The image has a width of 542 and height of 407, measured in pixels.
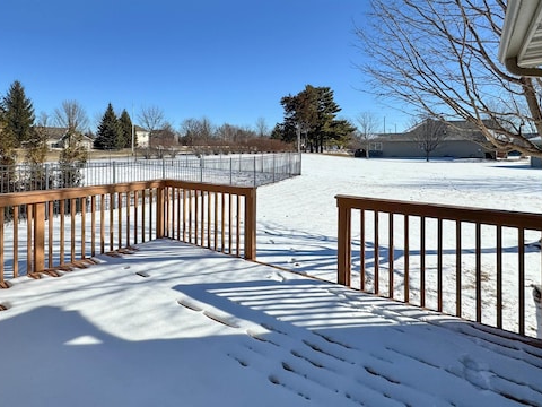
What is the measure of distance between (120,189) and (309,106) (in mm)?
35483

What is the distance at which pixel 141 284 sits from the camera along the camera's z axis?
10.7 ft

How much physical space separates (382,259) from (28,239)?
14.2 feet

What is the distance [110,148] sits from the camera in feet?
130

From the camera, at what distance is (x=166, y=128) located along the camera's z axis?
40042 mm

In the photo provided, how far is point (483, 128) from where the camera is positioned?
622 centimetres

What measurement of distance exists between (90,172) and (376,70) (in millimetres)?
9168

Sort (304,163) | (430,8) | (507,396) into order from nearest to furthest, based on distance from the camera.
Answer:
(507,396) → (430,8) → (304,163)

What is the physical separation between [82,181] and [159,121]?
1160 inches

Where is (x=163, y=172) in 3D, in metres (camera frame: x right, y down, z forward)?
(-3.91, -1.12, 13.79)

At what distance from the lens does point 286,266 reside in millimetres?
4608

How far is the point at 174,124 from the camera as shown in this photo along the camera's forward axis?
4242cm

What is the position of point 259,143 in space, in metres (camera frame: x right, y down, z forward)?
(-1.20, -6.16, 38.73)

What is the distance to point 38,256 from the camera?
3.54 meters

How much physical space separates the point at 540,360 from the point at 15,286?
3.77m

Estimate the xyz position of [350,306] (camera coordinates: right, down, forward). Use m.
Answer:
(0.59, 0.77, 2.82)

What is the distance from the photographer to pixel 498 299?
2.51 meters

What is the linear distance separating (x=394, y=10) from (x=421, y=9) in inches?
18.3

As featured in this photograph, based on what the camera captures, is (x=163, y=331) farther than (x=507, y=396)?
Yes

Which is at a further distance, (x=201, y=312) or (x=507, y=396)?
(x=201, y=312)

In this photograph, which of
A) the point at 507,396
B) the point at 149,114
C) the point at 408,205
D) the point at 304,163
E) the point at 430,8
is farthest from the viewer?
the point at 149,114

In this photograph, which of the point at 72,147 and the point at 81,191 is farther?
the point at 72,147

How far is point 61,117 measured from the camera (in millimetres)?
40018
